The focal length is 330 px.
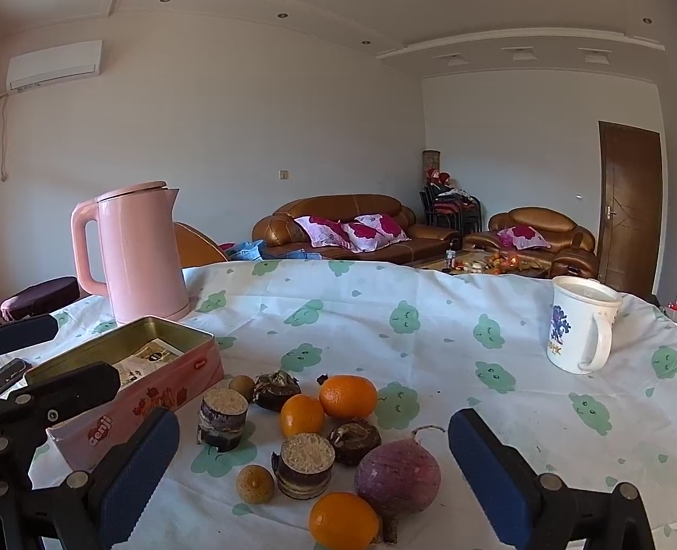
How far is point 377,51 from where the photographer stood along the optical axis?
136.79 inches

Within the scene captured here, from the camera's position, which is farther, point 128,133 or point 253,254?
point 128,133

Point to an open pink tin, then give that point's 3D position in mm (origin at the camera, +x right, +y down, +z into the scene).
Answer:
(139, 402), at (-172, 107, 227)

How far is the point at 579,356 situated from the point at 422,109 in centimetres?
504.7

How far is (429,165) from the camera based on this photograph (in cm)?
459.2

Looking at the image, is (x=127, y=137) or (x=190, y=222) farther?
(x=190, y=222)

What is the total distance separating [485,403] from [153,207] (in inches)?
19.79

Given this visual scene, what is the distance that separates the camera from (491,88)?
360.0cm

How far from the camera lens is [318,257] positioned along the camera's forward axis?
178.0 cm

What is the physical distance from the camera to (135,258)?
42.8 cm

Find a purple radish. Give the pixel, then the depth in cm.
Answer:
[398,475], 14.9 cm

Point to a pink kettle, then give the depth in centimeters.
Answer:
(139, 259), 43.1 centimeters

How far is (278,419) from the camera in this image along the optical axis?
0.26 m

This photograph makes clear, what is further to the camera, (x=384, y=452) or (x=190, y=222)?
(x=190, y=222)

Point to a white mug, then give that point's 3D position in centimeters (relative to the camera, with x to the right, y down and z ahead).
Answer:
(579, 326), at (27.2, 4.6, 28.8)

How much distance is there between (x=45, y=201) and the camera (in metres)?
1.62

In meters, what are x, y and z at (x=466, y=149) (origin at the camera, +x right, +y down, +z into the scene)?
(1.816, -1.809, 4.134)

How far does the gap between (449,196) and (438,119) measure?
54.04 inches

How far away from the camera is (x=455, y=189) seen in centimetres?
418.7

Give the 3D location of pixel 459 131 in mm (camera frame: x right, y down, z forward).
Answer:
(1744, -2088, 4134)

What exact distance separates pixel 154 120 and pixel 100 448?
2.73 metres

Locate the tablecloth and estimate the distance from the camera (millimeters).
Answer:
(415, 323), 446 millimeters
